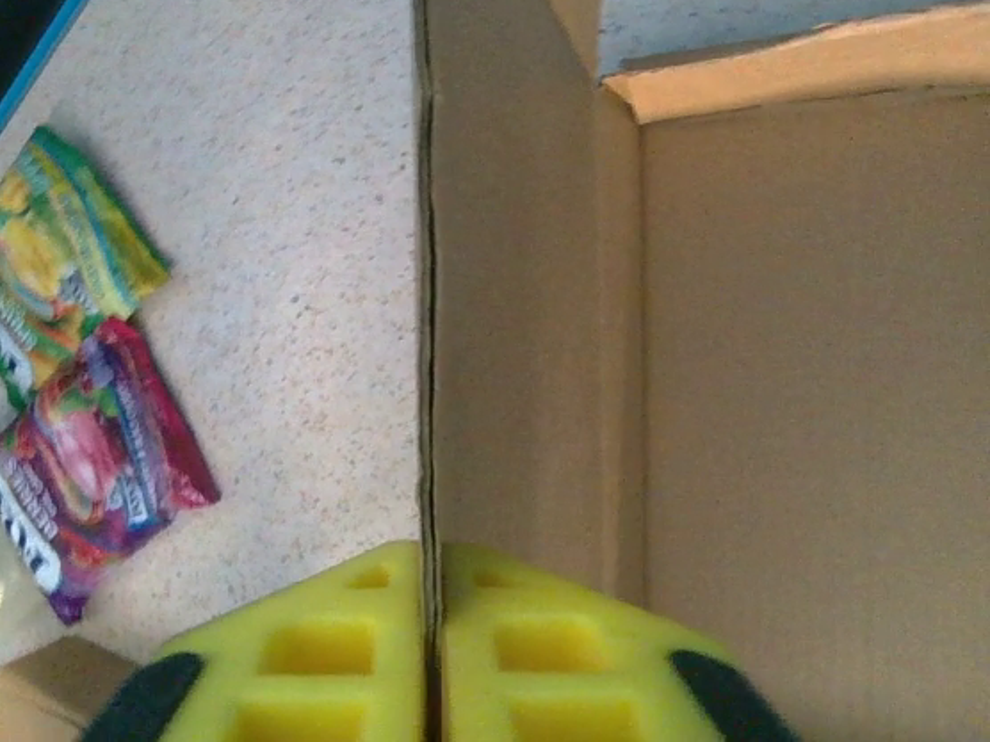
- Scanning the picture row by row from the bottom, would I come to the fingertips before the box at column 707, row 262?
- Yes.
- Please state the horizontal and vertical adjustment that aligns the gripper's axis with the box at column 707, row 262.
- Right 10.5 cm; down 2.4 cm.
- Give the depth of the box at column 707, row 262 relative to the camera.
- 26.2 cm.
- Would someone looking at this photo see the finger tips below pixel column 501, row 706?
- No.
